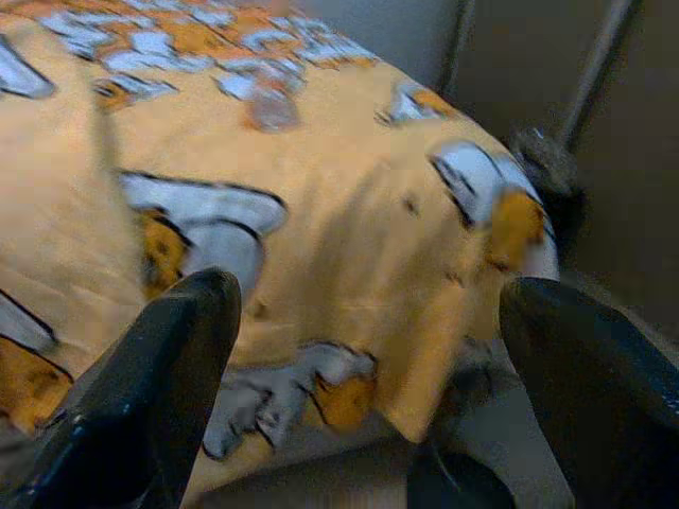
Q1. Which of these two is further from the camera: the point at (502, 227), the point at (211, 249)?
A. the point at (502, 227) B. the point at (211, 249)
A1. A. the point at (502, 227)

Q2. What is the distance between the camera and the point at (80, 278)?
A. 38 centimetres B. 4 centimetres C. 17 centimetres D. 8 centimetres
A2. A. 38 centimetres

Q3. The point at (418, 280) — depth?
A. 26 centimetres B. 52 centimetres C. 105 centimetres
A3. B. 52 centimetres

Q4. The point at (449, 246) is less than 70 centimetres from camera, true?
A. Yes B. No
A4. A. Yes

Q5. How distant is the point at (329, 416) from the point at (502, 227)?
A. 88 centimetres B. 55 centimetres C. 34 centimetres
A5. C. 34 centimetres

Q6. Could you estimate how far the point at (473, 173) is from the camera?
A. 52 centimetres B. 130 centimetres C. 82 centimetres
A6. A. 52 centimetres

